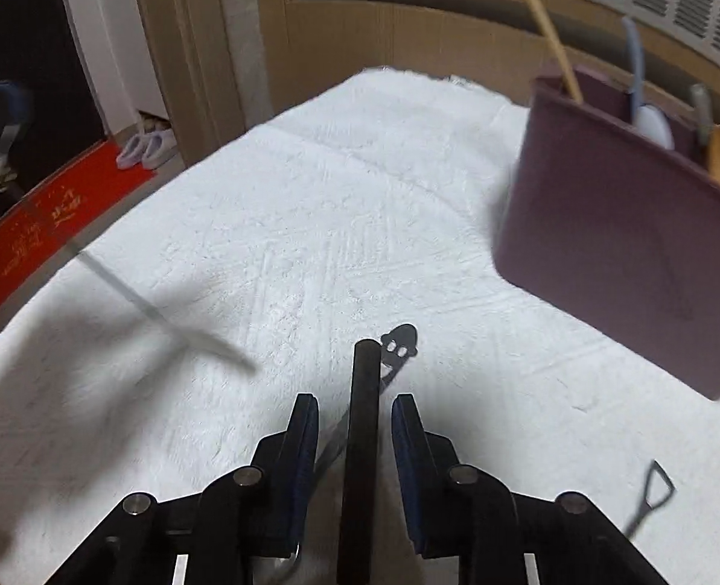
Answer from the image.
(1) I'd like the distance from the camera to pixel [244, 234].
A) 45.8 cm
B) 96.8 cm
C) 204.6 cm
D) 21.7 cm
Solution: D) 21.7 cm
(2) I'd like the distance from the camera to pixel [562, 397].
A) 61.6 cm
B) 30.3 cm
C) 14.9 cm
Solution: C) 14.9 cm
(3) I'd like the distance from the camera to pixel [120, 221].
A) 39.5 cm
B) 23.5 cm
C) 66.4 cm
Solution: B) 23.5 cm
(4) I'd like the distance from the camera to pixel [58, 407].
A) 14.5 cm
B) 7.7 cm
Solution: A) 14.5 cm
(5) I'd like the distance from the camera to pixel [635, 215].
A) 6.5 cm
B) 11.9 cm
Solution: B) 11.9 cm
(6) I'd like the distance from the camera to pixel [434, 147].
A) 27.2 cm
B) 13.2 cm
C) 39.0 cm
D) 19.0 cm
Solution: A) 27.2 cm
